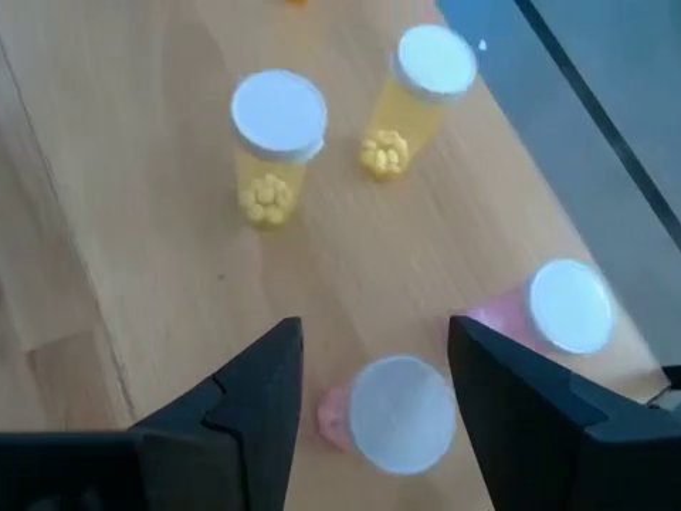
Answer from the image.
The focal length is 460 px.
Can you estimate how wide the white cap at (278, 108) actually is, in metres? 0.026
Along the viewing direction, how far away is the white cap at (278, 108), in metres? 0.126
